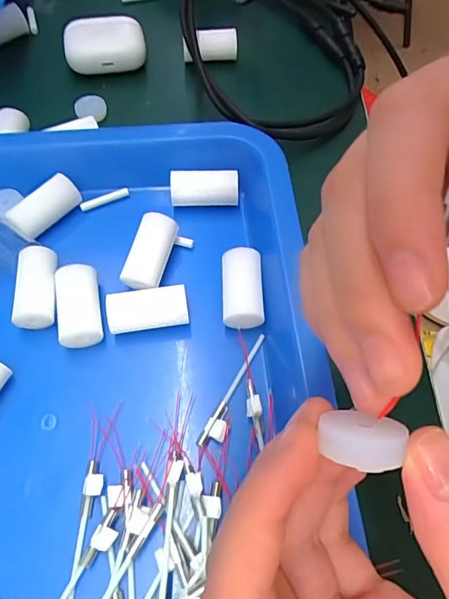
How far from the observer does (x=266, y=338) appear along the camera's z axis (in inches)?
9.52

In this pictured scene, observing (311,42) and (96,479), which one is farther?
(311,42)

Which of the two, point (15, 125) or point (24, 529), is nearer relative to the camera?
point (24, 529)

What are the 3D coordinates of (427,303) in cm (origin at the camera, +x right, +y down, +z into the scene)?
(4.0, 0.1, 9.1)

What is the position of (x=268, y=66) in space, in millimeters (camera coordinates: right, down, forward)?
(34, -181, 360)

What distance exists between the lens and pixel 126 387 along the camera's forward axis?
22.8 cm

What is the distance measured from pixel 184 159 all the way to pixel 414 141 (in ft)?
0.667

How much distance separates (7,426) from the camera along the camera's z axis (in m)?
0.220

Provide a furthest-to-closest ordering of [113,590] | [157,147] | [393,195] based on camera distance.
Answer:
1. [157,147]
2. [113,590]
3. [393,195]

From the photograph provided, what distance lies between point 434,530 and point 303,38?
37.3 centimetres

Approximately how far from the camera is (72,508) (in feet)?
0.670

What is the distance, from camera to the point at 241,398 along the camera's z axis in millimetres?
224

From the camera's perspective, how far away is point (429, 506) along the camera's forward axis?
0.097 meters

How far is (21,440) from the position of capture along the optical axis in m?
0.217

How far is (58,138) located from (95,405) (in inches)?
6.15

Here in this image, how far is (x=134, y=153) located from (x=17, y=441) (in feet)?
0.557

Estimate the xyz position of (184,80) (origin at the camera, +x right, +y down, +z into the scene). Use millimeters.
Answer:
(-30, -166, 352)

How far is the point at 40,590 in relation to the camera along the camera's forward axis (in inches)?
7.39

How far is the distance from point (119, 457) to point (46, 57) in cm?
32.4

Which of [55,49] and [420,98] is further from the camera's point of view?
[55,49]

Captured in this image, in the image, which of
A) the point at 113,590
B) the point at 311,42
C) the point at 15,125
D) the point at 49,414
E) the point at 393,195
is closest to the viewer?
the point at 393,195

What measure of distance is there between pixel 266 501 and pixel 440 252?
0.209ft

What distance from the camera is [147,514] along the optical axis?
0.629 feet
